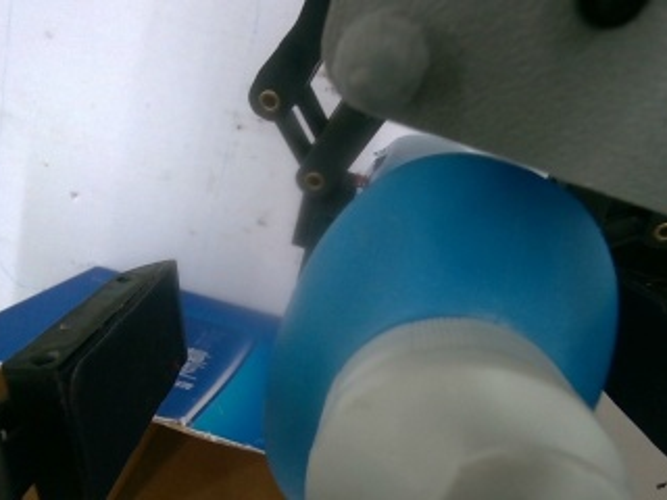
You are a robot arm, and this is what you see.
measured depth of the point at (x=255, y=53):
34cm
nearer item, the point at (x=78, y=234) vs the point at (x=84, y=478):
the point at (x=84, y=478)
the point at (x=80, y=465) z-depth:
8cm
